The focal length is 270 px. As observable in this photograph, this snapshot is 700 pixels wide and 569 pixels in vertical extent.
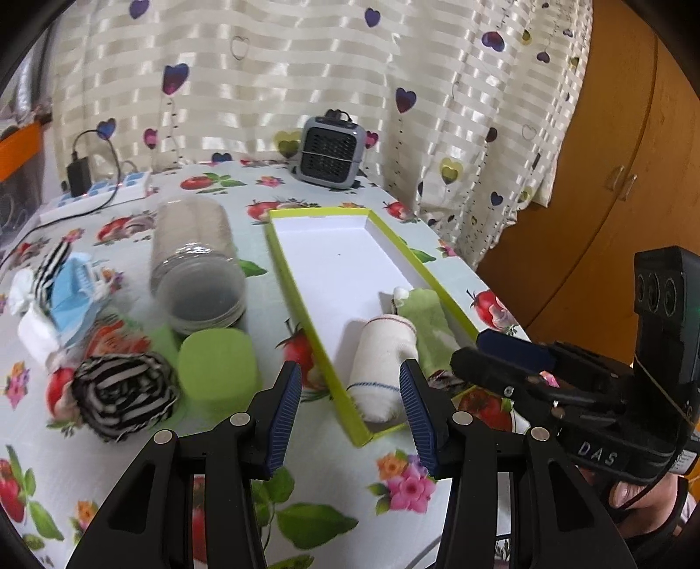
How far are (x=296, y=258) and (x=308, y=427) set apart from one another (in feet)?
0.63

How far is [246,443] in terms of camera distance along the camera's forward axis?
0.226 ft

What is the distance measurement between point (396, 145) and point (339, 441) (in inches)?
24.98

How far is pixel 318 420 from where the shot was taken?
186mm

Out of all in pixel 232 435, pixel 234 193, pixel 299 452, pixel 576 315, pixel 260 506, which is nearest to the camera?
pixel 232 435

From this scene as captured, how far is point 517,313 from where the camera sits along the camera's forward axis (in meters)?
0.91

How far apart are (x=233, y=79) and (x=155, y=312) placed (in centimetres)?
45.2

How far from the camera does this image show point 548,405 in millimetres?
85

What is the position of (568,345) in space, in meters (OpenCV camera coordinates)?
(0.157, 0.034, 0.144)

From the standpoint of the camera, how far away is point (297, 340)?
23.3 centimetres

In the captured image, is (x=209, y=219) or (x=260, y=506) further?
(x=209, y=219)

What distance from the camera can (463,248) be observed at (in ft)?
3.20

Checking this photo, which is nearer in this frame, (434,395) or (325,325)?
(434,395)

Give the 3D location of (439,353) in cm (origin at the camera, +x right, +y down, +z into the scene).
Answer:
(7.4, 4.7, 21.1)

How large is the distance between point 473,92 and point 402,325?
66.1cm

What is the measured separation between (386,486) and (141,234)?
0.40m

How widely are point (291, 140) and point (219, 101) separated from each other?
19.2 cm

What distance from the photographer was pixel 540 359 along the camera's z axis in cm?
14.5

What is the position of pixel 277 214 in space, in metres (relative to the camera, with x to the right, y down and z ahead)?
(-0.091, -0.104, 0.320)

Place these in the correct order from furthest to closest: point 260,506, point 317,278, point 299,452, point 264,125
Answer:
point 264,125, point 317,278, point 299,452, point 260,506

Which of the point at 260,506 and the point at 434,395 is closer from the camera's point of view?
the point at 434,395

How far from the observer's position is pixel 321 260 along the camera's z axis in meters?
0.32

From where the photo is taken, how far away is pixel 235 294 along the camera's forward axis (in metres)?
0.18
